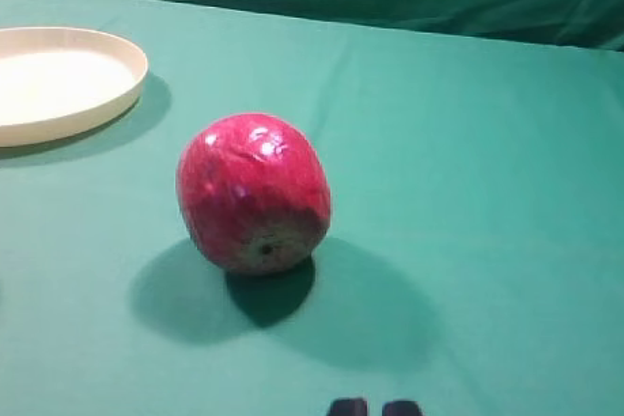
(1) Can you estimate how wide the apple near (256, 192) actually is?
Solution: 0.071 meters.
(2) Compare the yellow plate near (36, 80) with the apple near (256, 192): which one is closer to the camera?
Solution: The apple.
